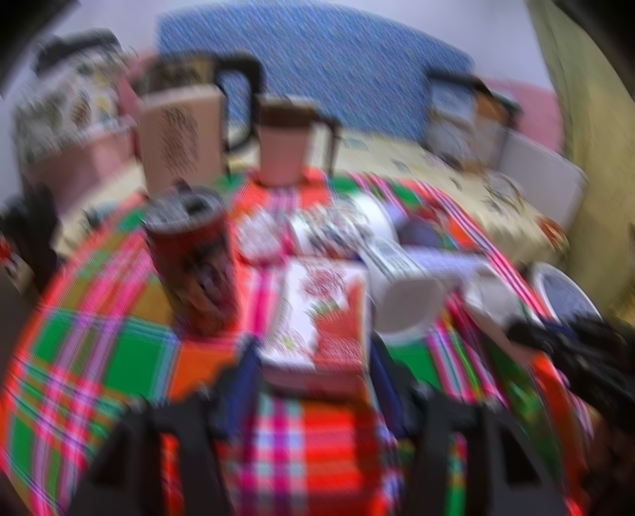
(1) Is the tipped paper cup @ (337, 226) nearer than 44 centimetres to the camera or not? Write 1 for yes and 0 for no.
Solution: 1
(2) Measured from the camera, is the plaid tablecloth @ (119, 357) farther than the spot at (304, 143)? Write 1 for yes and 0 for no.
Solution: 0
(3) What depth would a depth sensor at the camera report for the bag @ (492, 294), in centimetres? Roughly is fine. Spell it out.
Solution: fifteen centimetres
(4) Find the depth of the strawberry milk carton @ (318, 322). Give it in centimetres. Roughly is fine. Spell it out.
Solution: twelve centimetres
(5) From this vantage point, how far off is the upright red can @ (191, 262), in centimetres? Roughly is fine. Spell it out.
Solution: eleven centimetres
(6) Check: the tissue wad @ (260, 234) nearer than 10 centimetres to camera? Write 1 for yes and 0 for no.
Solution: 0
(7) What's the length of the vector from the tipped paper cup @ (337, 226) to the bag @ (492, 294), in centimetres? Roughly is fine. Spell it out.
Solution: thirteen centimetres
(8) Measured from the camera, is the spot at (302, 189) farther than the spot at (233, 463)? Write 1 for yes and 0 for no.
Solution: 1
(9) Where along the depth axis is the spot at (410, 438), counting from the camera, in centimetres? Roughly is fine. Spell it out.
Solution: six centimetres
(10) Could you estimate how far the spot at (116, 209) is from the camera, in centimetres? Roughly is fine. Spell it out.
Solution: forty-one centimetres
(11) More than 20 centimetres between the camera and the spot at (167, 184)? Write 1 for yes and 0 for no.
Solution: 1
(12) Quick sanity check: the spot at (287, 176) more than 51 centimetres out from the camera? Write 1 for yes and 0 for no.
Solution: 0
